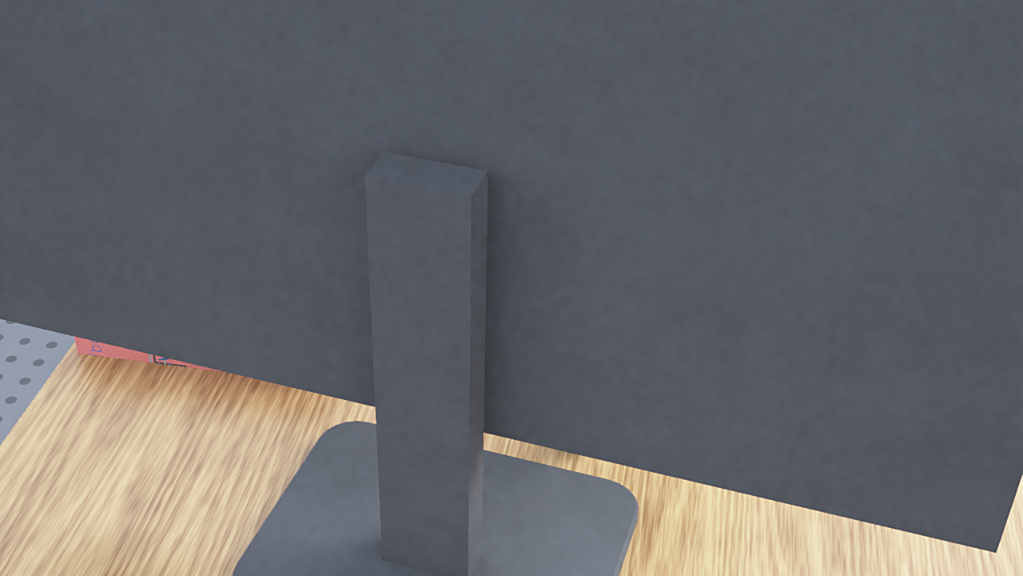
distance camera point (580, 522)
(a) 51.2 centimetres (b) 84.2 centimetres
-> (b)
Find the distance between point (531, 424) and the camera.
(a) 290.2 centimetres (b) 74.9 centimetres (c) 38.0 centimetres (d) 147.4 centimetres
-> (b)
am i right that point (168, 348) is further from camera than point (371, 146)
(a) Yes (b) No
-> (a)
Would you say point (326, 562) is behind point (868, 30), depth-wise, from the camera's view?
(a) Yes (b) No
-> (a)
How far are point (347, 374) and point (580, 522) from each other?
(a) 18.3 centimetres (b) 10.0 centimetres (c) 33.4 centimetres
-> (a)
So how far away from us is point (347, 374) in this picture?
(a) 38.8 centimetres (b) 19.5 centimetres (c) 77.1 centimetres (d) 9.8 centimetres
-> (c)
Can you measure point (168, 348) to point (531, 424)?
(a) 64.0 centimetres (b) 22.8 centimetres (c) 38.2 centimetres
-> (b)
